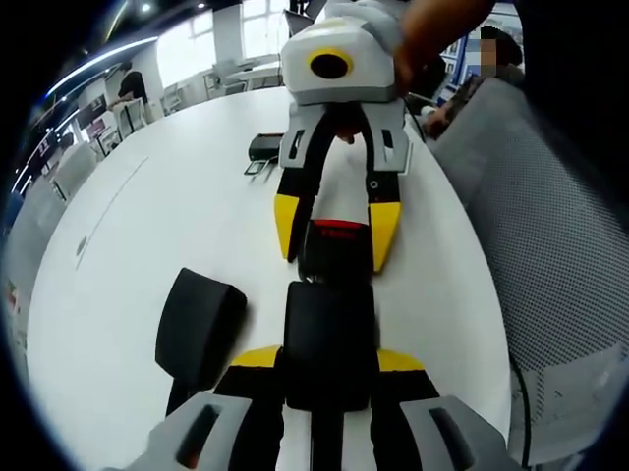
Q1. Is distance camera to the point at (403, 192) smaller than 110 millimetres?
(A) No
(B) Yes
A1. (A)

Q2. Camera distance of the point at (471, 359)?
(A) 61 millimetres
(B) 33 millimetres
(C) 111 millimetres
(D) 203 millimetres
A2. (C)

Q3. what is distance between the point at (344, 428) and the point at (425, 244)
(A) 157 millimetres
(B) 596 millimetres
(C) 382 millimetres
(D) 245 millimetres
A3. (A)

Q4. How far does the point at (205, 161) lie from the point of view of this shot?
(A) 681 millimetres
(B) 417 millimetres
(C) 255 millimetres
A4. (C)

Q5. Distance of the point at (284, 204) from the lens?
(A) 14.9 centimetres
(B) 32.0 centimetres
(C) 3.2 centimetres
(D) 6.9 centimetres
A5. (A)

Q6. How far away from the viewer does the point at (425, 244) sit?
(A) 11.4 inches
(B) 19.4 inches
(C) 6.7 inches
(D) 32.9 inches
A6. (C)

